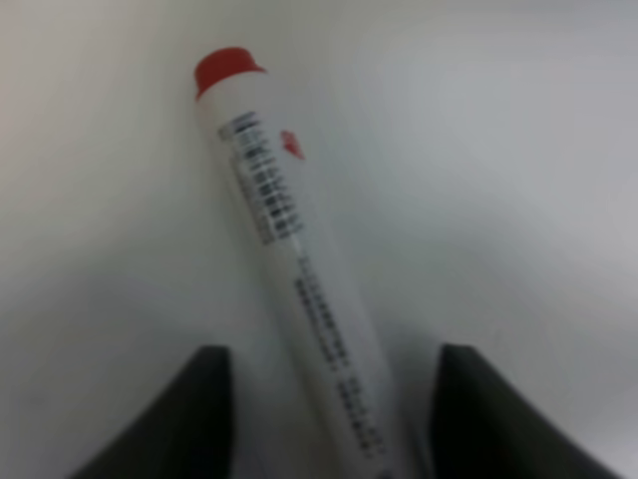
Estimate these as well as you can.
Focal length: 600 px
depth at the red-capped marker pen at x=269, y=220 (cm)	11.7
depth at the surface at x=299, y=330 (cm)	11.6
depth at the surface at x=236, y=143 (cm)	11.9
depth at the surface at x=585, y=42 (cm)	13.2
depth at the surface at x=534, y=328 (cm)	12.4
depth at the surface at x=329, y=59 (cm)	13.0
